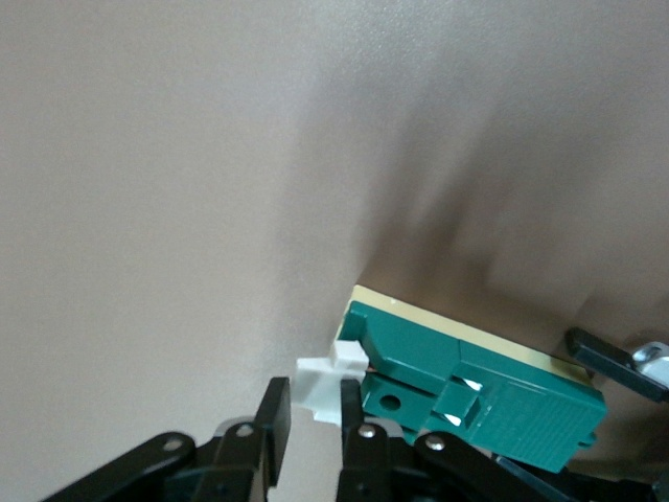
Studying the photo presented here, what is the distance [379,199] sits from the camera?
181 millimetres

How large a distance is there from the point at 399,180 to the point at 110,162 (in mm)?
141

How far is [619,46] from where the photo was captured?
0.475 feet

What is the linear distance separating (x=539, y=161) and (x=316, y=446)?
196mm

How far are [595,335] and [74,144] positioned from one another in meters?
0.265

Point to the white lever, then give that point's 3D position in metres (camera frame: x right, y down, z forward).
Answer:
[319,386], at (-0.007, 0.051, 0.154)

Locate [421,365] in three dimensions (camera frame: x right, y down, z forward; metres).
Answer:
(0.034, 0.045, 0.161)

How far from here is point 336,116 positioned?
6.74 inches

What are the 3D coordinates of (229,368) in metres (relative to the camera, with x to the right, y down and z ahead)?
(-0.062, 0.066, 0.231)

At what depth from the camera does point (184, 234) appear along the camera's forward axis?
20.5cm

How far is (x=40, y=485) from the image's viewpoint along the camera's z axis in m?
0.303

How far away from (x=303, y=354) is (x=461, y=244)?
0.101 metres

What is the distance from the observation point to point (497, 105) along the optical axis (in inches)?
6.25

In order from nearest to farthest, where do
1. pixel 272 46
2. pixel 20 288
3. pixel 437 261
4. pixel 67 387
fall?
pixel 272 46
pixel 437 261
pixel 20 288
pixel 67 387

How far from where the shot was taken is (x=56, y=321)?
0.792 ft

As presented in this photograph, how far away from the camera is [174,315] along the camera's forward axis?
0.734 ft

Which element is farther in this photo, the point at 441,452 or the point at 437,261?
the point at 437,261

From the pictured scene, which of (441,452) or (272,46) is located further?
(272,46)
